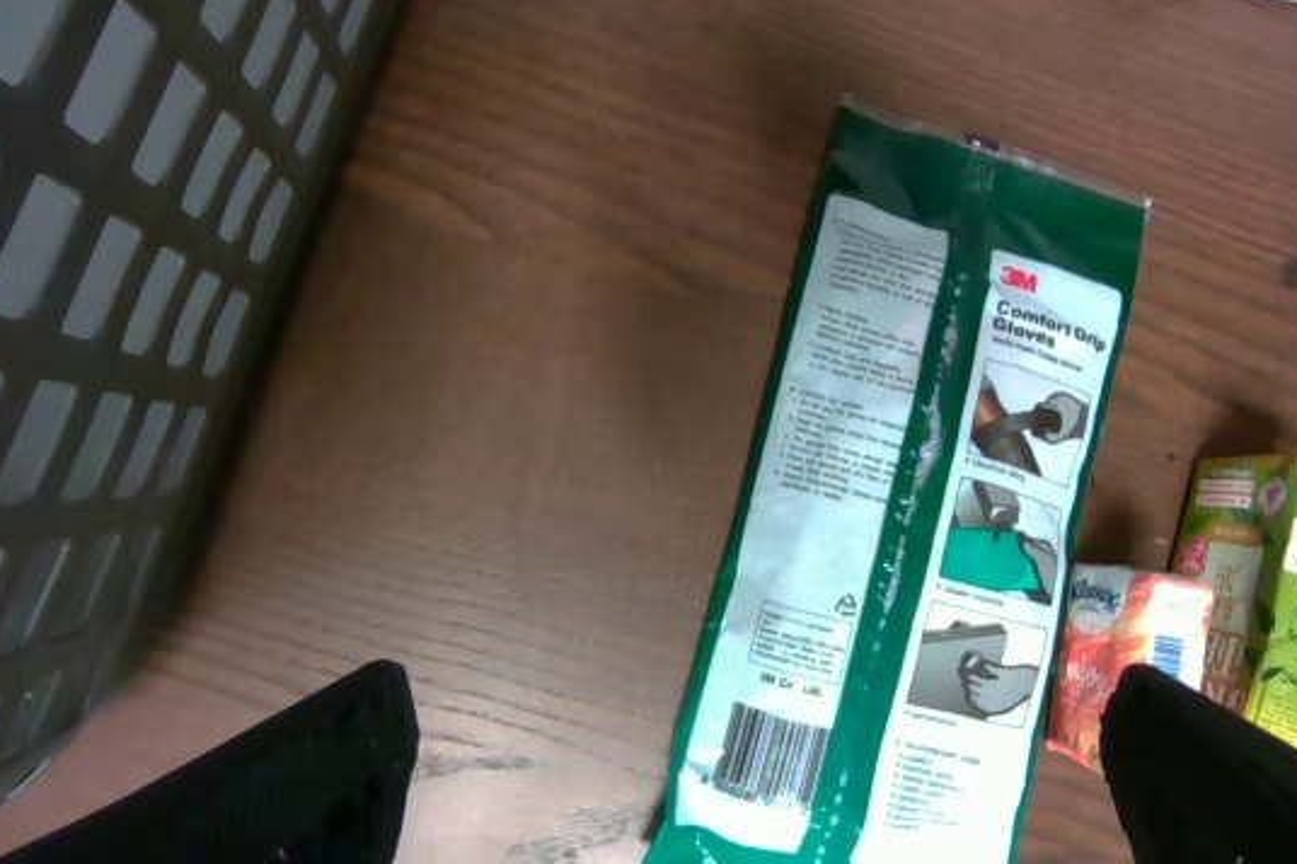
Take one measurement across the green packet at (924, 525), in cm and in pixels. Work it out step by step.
Physical span ≈ 13.1 cm
Opposite edges: (743, 481), (1065, 559)
Span in pixels = sqrt((1065 - 743)^2 + (559 - 481)^2) = 331 px
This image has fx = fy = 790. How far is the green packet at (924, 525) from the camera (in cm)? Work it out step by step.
Depth = focal length * physical span / span in pixels = 790 * 13.1 / 331 = 31.3 cm
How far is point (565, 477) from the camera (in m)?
0.292
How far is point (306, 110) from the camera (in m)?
0.232
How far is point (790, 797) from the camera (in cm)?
27.8
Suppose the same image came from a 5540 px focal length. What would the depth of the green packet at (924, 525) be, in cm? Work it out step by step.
Depth = focal length * physical span / span in pixels = 5540 * 13.1 / 331 = 219.3 cm
